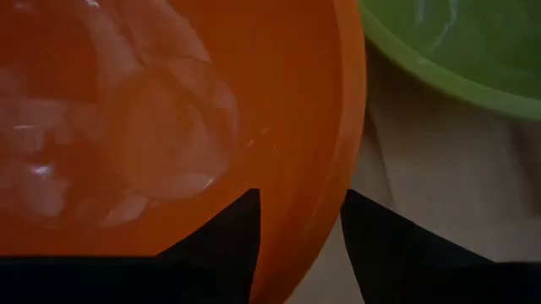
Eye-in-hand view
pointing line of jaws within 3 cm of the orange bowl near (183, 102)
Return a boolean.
false
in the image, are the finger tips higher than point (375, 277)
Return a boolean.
True.
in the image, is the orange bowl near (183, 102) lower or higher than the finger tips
The orange bowl near (183, 102) is higher in the image.
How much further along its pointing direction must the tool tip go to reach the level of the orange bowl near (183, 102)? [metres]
Around 0.065 m forward.
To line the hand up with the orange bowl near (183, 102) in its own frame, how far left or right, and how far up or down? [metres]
It's 0.062 m left and 0.027 m up.
